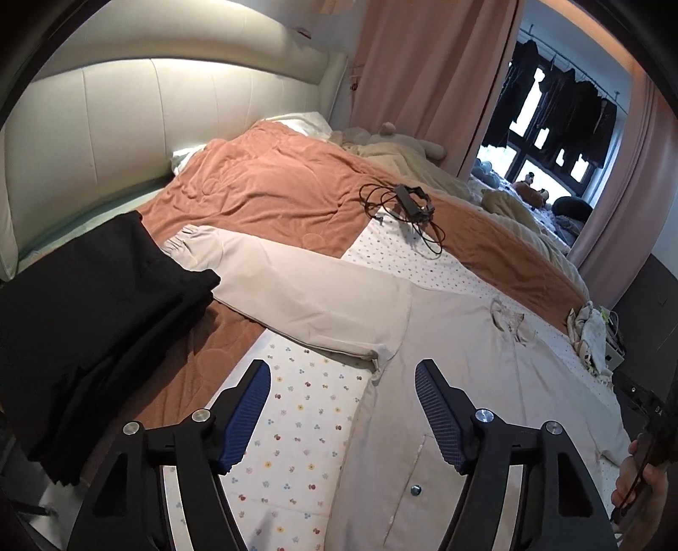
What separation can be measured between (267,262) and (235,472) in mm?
370

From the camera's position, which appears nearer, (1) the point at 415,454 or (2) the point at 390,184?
(1) the point at 415,454

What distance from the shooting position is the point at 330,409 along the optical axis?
12.67 inches

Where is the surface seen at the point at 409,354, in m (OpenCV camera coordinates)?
(0.122, 0.105, 0.441)

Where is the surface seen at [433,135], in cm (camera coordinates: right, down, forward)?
(57.5, -98.2, 132.3)

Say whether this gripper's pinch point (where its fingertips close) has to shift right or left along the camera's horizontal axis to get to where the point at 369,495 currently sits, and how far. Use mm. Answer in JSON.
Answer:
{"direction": "right", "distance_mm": 34}

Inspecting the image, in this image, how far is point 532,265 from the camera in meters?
0.790

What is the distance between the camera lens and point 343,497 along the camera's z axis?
217 mm

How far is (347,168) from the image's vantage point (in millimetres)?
794

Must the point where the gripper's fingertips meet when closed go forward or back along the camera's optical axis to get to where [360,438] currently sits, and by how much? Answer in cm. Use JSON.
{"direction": "forward", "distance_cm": 15.8}

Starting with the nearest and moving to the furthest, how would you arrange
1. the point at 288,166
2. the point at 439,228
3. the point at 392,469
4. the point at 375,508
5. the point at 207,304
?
the point at 375,508 → the point at 392,469 → the point at 207,304 → the point at 288,166 → the point at 439,228

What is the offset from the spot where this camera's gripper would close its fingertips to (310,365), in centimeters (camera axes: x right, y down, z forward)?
(-4.3, 6.6, 23.6)

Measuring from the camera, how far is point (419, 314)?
0.538m

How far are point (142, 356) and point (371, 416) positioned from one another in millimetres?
294

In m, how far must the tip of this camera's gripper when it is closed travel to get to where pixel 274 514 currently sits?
0.218

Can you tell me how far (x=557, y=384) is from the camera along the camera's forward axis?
19.82 inches

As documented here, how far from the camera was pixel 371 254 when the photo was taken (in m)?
0.671

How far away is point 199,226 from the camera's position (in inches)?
20.63

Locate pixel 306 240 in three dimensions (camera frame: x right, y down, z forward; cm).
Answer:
(-8.2, -13.0, 62.0)

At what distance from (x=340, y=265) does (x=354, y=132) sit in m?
1.206

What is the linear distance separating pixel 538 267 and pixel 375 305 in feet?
2.464

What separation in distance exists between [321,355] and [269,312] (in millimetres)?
107

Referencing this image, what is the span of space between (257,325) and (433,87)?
1630mm

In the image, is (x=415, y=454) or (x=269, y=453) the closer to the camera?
(x=269, y=453)

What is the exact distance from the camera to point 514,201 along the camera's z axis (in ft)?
3.401

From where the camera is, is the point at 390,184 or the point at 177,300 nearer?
the point at 177,300

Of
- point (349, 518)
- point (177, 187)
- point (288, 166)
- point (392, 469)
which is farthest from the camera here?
point (288, 166)
